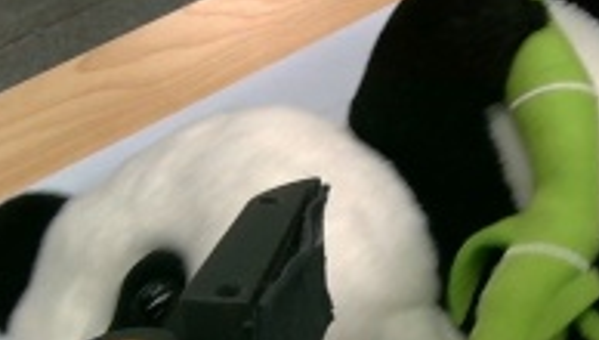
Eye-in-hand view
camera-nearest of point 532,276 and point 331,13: Point 532,276.
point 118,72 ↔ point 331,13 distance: 10.1 cm.
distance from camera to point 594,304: 11.8 cm.
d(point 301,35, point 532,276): 22.6 cm.
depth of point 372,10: 32.7 cm.
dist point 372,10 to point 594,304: 23.3 cm.
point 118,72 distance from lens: 32.7 cm.
